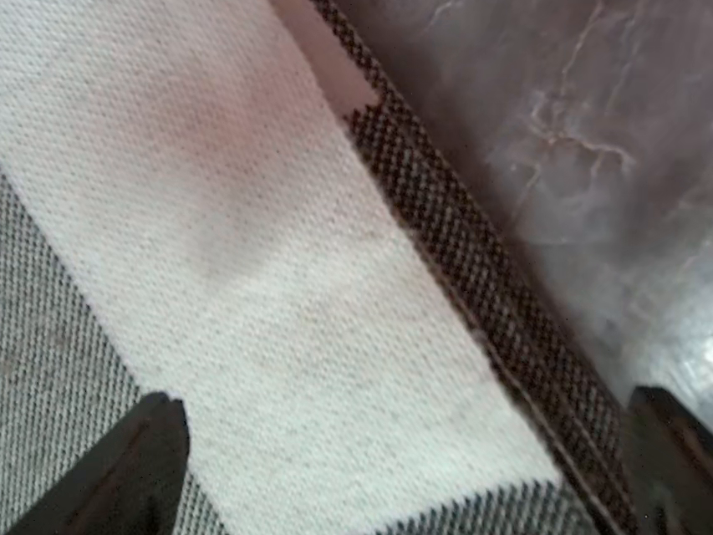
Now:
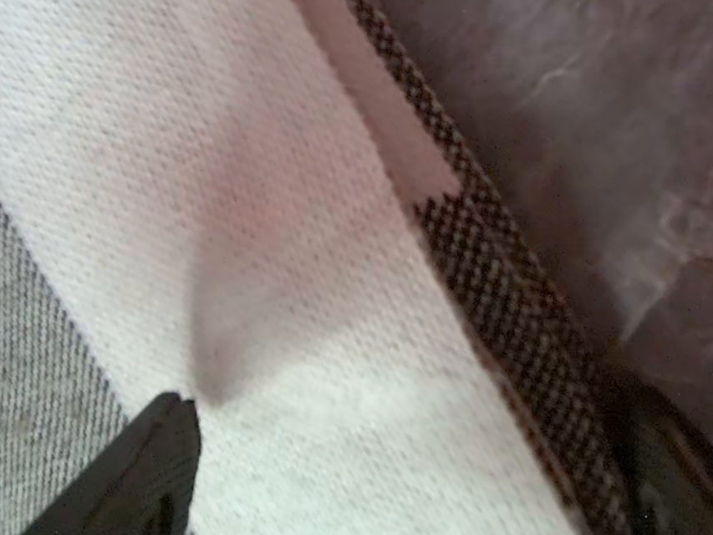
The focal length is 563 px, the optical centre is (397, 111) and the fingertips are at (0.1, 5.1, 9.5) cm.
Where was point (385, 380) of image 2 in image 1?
[326, 251]
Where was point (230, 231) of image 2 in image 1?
[196, 148]
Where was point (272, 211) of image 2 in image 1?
[229, 127]
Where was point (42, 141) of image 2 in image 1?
[30, 94]
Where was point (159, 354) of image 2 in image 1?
[135, 271]
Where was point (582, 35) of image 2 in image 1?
out of view
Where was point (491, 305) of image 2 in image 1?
[405, 185]
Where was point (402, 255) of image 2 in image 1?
[334, 145]
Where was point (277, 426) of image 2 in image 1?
[240, 315]
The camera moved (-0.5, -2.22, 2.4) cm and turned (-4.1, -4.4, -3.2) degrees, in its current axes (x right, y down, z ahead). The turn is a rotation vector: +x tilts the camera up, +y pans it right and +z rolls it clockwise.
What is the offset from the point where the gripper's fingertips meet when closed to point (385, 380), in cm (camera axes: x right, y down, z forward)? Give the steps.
Match in image 1: (326, 251)
Lens distortion: small
With the camera's turn undone = (326, 251) rotated by (4.1, 4.4, 3.2) degrees = (364, 205)
Disparity in y = 205 − 380 = -175 px
Pixels from centre = 205 − 111 = 94 px
Depth = (focal length × move down − pixels from centre × move ahead) ÷ disparity = (563 × (-2.22) − 94 × 2.4) ÷ (-175) = (-1249.86 − 225.6) ÷ (-175) = -1475.46 ÷ (-175) = 8.4 cm
Right of the camera ≈ -0.2 cm
Down from the camera ≈ 3.8 cm
Offset = (right, down, depth) − fingertips = (-0.2, 3.8, 8.4) − (0.1, 5.1, 9.5) = (-0.3, -1.3, -1.1) cm
Between the fingers? maybe
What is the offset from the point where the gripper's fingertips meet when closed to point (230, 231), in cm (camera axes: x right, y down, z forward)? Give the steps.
Match in image 1: (196, 148)
Lens distortion: small
With the camera's turn undone = (196, 148) rotated by (4.1, 4.4, 3.2) degrees = (243, 97)
Disparity in y = 97 − 231 = -134 px
Pixels from centre = 97 − 111 = -14 px
Depth = (focal length × move down − pixels from centre × move ahead) ÷ disparity = (563 × (-2.22) − (-14) × 2.4) ÷ (-134) = (-1249.86 − (-33.6)) ÷ (-134) = -1216.26 ÷ (-134) = 9.1 cm
Right of the camera = (x − centre x) × depth ÷ focal length = (230 − 397) × 9.1 ÷ 563 = -2.7 cm
Down from the camera = (y − centre y) × depth ÷ focal length = (231 − 111) × 9.1 ÷ 563 = 1.9 cm
Offset = (right, down, depth) − fingertips = (-2.7, 1.9, 9.1) − (0.1, 5.1, 9.5) = (-2.8, -3.2, -0.4) cm
Between the fingers? no
